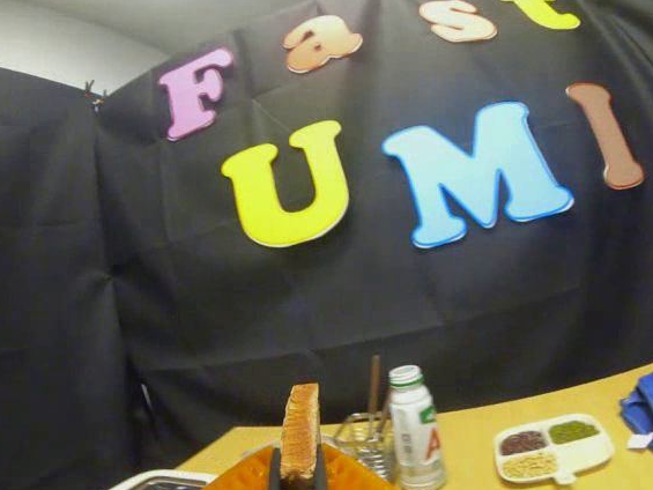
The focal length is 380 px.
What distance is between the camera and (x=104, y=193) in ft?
3.719

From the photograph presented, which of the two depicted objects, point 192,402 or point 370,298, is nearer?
point 370,298

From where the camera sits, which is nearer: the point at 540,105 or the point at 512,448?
the point at 512,448

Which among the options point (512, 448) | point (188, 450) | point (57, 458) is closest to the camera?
point (512, 448)

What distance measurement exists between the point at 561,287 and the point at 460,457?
1.572 ft

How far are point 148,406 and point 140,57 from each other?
2338 millimetres

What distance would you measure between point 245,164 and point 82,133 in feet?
2.200

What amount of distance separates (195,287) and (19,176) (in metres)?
0.672

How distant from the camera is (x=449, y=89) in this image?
2.827 feet

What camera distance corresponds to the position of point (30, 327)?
0.742m

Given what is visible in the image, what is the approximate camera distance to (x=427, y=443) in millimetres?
387

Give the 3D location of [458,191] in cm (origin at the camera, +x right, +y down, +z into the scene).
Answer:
(29.6, -14.6, 81.6)

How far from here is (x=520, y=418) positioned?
20.42 inches

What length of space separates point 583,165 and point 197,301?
106.7 centimetres

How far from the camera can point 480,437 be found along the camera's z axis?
1.649 feet

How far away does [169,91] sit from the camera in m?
1.145

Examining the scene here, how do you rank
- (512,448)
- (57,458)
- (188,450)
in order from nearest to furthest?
(512,448) → (57,458) → (188,450)

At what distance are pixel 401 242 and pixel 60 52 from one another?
6.798 ft

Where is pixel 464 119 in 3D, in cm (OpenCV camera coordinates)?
(33.5, -35.9, 83.9)

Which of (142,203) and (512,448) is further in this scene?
(142,203)

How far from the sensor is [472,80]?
33.36 inches

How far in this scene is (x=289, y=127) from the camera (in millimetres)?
980

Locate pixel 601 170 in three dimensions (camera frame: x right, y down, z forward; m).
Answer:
(0.659, -0.235, 0.718)
